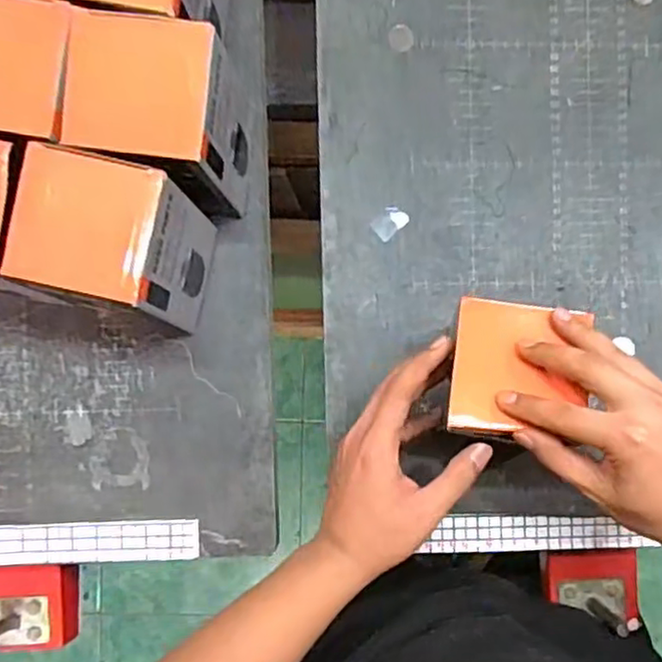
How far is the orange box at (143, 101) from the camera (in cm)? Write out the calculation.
Opposite edges: (211, 24), (212, 215)
Real span ≈ 13.8 cm
Apparent span = sqrt((212 - 211)^2 + (215 - 24)^2) = 191 px
Focal length ≈ 680 px
Depth = focal length * real span / apparent span = 680 * 13.8 / 191 = 49.1 cm
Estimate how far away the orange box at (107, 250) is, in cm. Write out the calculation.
Opposite edges: (11, 213), (211, 261)
Real span ≈ 15.1 cm
Apparent span = sqrt((211 - 11)^2 + (261 - 213)^2) = 206 px
Depth = focal length * real span / apparent span = 680 * 15.1 / 206 = 49.8 cm
